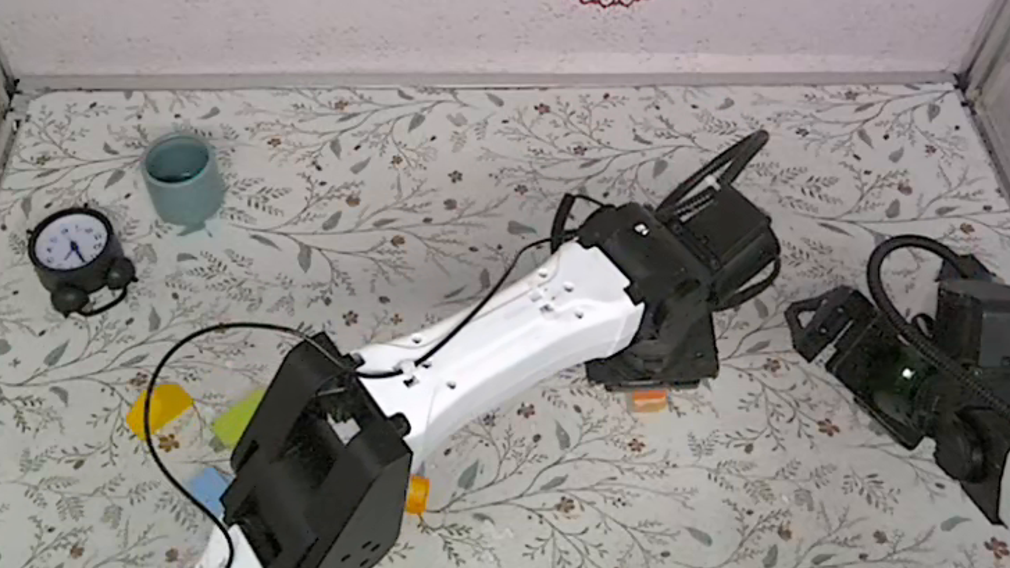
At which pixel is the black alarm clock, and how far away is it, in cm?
(75, 252), 105.0 cm
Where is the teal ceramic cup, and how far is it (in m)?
(185, 185), 1.058 m
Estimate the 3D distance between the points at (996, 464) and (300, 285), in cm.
64.9
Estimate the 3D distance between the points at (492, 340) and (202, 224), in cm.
58.9
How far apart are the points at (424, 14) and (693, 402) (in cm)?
53.9
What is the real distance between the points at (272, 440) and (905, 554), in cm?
60.1
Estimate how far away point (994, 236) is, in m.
1.101
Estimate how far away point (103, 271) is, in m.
1.043
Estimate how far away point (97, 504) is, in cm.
91.1
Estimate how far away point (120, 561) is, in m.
0.878
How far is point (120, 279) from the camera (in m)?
1.052
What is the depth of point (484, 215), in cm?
111.5
